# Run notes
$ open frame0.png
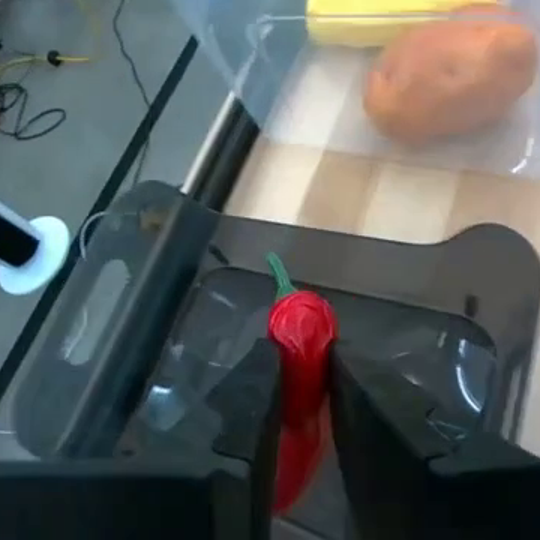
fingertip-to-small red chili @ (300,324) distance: 12 millimeters
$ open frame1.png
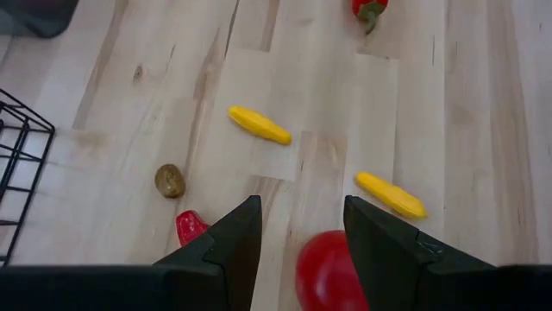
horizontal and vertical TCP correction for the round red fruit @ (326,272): right: 21 millimeters and down: 77 millimeters
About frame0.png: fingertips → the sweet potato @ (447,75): 164 millimeters
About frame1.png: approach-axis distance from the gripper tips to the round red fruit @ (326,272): 50 millimeters
